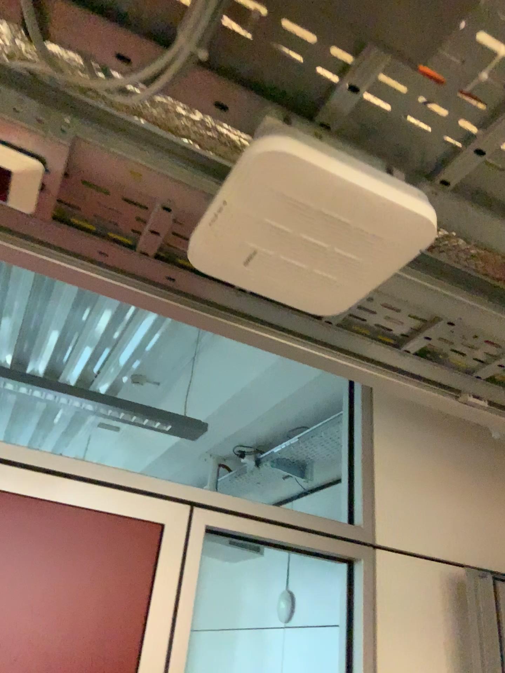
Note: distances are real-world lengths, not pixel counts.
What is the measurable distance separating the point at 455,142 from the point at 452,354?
451mm

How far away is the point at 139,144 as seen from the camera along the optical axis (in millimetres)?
663

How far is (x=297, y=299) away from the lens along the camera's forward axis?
2.31ft

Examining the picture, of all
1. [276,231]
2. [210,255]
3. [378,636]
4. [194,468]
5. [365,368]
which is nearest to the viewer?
[276,231]

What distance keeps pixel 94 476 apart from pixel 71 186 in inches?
26.6

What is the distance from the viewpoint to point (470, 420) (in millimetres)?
1266

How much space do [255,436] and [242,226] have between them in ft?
9.21

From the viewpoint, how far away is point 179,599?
3.64 ft

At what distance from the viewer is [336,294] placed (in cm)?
68

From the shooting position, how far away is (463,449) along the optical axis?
5.34ft

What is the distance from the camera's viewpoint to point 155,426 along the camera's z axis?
2332 millimetres

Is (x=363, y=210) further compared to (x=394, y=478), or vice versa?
(x=394, y=478)

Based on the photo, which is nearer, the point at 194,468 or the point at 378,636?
the point at 378,636

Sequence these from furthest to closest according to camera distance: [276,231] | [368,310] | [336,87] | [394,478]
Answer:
[394,478] > [368,310] > [276,231] > [336,87]

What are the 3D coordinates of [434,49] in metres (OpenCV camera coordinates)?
(0.14, -0.21, 0.42)

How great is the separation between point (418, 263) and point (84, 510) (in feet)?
2.60

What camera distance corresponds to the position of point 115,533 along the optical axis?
1121 mm

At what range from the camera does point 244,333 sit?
93 cm

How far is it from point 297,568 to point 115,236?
269 centimetres

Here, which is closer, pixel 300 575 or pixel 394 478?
pixel 394 478

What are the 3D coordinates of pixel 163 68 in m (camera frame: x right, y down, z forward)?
(-0.08, -0.25, 0.53)

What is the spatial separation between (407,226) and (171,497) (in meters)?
0.85

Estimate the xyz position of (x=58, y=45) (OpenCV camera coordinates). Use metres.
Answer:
(-0.19, -0.28, 0.56)
